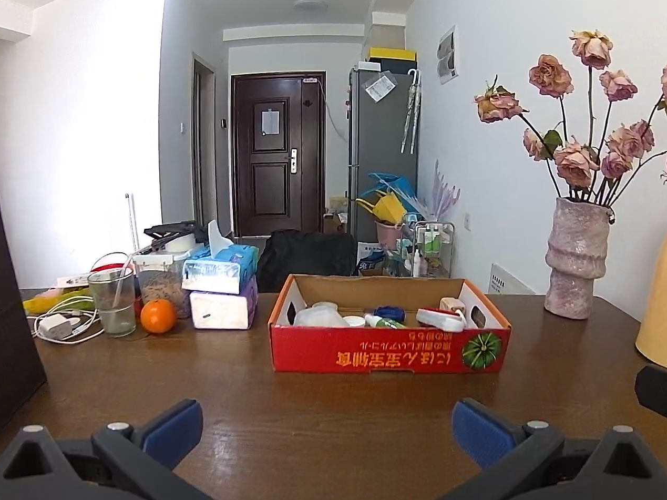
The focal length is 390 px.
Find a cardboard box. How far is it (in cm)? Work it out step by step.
Position in the image: (299, 349)
Edge pixels: (268, 323), (510, 327)
Size in the image = √((510 - 268)² + (327 - 323)²) = 242 px
Real size ≈ 32.2 cm
Distance from the camera = focal length × real size / size in the image = 390 × 32.2 / 242 = 51.9 cm
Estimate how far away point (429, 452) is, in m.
0.371
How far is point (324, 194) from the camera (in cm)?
467.2
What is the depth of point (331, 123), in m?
4.362
